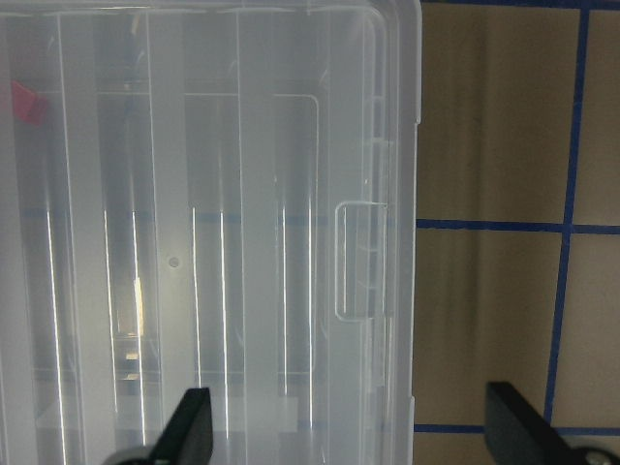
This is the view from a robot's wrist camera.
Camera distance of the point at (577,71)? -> The depth is 0.482 m.
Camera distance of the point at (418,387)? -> The depth is 0.521 m.
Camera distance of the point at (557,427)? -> The depth is 0.528 m.
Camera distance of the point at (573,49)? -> The depth is 0.479 m.
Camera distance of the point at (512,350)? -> The depth is 0.517 m.
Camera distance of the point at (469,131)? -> The depth is 0.488 m.
